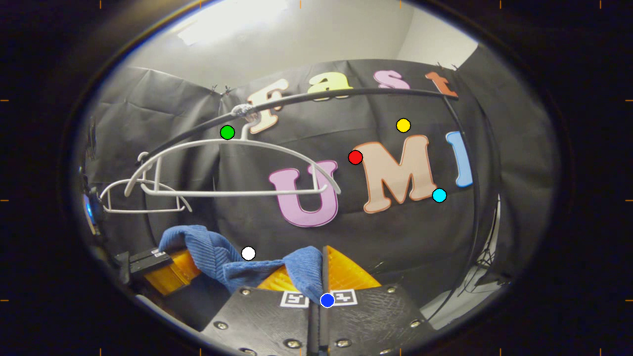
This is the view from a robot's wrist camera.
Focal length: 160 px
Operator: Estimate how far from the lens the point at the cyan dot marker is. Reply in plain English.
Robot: I'd say 56.4 cm.
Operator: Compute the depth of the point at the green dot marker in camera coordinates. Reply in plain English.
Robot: The camera is 79.4 cm from the point at the green dot marker.
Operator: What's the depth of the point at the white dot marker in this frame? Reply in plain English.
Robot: I'd estimate 67.3 cm.
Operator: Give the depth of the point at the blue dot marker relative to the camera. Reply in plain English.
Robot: It's 6.0 cm away.
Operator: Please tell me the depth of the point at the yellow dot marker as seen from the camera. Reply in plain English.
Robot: About 61.0 cm.
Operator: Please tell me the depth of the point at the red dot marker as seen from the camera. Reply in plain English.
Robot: Roughly 63.8 cm.
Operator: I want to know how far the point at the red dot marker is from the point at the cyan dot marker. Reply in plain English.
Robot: About 44.1 cm, straight-line.
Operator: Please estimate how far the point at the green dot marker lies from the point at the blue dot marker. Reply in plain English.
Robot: I get 100.0 cm.
